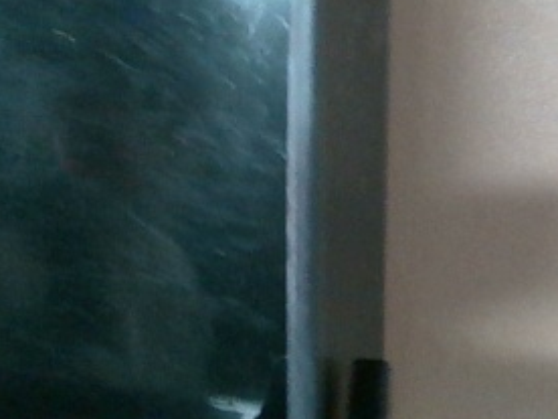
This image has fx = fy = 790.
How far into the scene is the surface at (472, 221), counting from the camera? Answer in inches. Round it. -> 8 in
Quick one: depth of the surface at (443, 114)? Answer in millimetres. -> 213 mm
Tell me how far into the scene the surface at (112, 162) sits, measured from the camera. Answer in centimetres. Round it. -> 25 cm
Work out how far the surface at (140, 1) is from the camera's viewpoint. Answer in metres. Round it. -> 0.23 m
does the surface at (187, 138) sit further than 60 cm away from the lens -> no
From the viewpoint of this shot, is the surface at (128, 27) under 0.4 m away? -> yes
